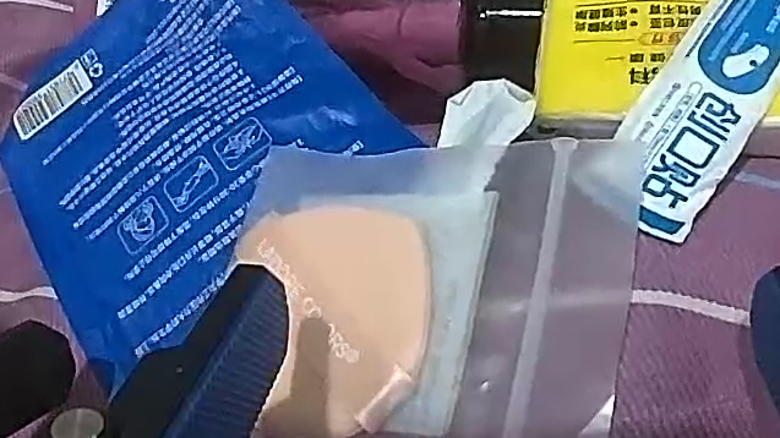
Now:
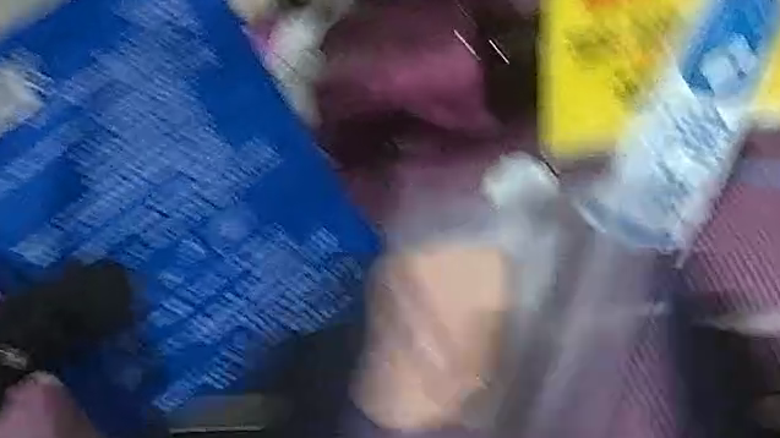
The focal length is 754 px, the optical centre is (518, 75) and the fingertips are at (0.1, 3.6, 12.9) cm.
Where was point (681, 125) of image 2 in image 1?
[693, 111]
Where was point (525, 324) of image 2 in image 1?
[496, 295]
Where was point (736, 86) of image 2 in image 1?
[752, 85]
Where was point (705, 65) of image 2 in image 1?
[724, 57]
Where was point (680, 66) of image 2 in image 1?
[697, 53]
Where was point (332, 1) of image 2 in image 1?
out of view
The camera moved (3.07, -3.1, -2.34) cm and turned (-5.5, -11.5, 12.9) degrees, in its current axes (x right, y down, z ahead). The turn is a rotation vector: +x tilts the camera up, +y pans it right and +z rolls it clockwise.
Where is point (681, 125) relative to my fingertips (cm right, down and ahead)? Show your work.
Match in image 1: (693, 111)
Lens distortion: small
Corrected for the turn = (693, 111) rotated by (5.5, 11.5, -12.9) degrees = (858, -22)
Shift in x = 858 - 681 = 177 px
Pixels from centre = 858 - 518 = 340 px
Depth = (focal length * move right - pixels from centre * move ahead) / shift = (754 * 3.07 - 340 * (-2.34)) / 177 = (2314.78 - (-795.6)) / 177 = 3110.38 / 177 = 17.6 cm
Right of the camera = (x - centre x) * depth / focal length = (681 - 518) * 17.6 / 754 = 3.8 cm
Down from the camera = (y - centre y) * depth / focal length = (125 - 75) * 17.6 / 754 = 1.2 cm
From the fingertips = (right, down, depth) - fingertips = (3.8, 1.2, 17.6) - (0.1, 3.6, 12.9) = (3.7, -2.4, 4.7) cm
Between the fingers? no
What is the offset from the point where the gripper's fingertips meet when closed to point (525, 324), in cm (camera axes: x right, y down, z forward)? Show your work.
Match in image 1: (496, 295)
Lens distortion: small
Corrected for the turn = (496, 295) rotated by (5.5, 11.5, -12.9) degrees = (688, 205)
Shift in x = 688 - 525 = 163 px
Pixels from centre = 688 - 518 = 170 px
Depth = (focal length * move right - pixels from centre * move ahead) / shift = (754 * 3.07 - 170 * (-2.34)) / 163 = (2314.78 - (-397.8)) / 163 = 2712.58 / 163 = 16.6 cm
Right of the camera ≈ 0.2 cm
Down from the camera ≈ 5.7 cm
From the fingertips = (right, down, depth) - fingertips = (0.2, 5.7, 16.6) - (0.1, 3.6, 12.9) = (0.1, 2.1, 3.7) cm
Between the fingers? no
